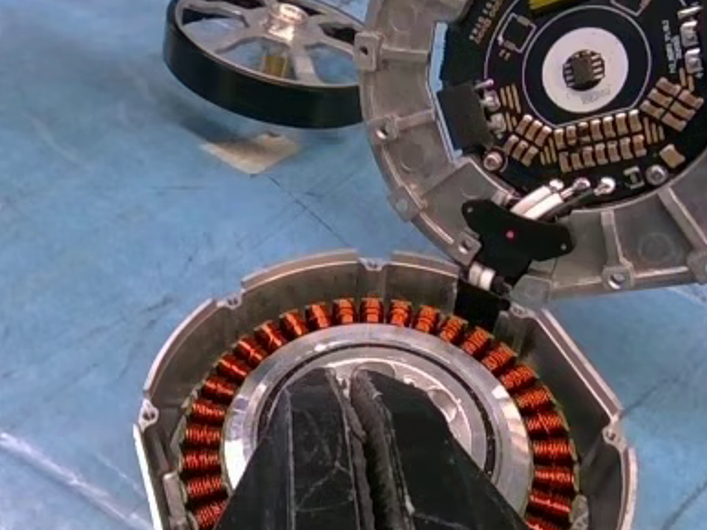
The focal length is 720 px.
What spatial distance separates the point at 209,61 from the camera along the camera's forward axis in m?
0.239

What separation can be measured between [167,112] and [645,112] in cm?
18.5

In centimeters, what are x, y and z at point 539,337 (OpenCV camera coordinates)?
(4.0, 1.6, 16.2)

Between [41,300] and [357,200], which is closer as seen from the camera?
[41,300]

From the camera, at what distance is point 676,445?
0.583 ft

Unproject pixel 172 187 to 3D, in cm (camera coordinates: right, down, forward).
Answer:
(-6.2, -2.6, 24.5)

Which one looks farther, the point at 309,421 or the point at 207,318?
the point at 207,318

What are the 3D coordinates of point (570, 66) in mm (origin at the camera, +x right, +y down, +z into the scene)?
(42, -39, 152)

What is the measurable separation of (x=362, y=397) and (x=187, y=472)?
65mm

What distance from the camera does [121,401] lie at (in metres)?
0.182

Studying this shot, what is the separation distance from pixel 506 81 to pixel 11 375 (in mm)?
144

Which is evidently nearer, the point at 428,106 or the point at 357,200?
the point at 428,106

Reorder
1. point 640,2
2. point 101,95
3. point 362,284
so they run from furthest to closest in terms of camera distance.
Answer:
point 101,95 > point 362,284 > point 640,2

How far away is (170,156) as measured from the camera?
25.9 cm

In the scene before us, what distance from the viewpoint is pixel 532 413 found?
15.2 centimetres

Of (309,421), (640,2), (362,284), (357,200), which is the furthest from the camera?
(357,200)

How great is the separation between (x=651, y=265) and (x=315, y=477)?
10.6 cm

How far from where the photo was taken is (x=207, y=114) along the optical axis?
279mm

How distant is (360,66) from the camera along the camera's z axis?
165 mm

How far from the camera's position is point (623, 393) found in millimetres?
188

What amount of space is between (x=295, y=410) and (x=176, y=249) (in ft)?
0.494

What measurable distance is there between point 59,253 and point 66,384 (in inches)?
2.10

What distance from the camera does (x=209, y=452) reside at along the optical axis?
14.1cm
